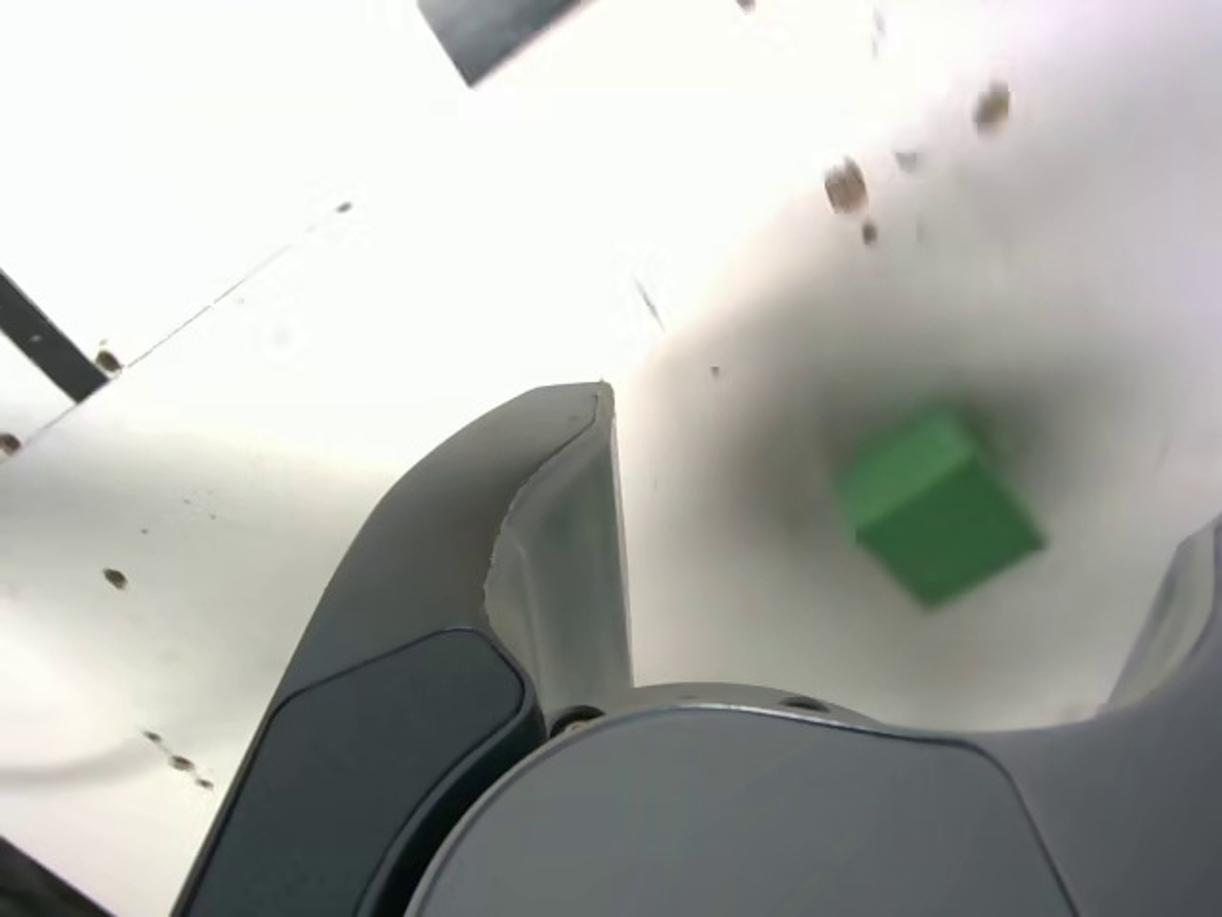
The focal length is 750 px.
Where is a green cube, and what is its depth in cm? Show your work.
Position in the image: (936, 505)
Endpoints: (882, 438), (980, 582)
Span in the image = sqrt((980 - 882)^2 + (582 - 438)^2) = 174 px
True span: about 5.2 cm
Depth = focal length * true span / span in the image = 750 * 5.2 / 174 = 22.4 cm
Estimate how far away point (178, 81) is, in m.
0.213
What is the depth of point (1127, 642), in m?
0.269
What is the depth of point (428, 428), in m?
0.260
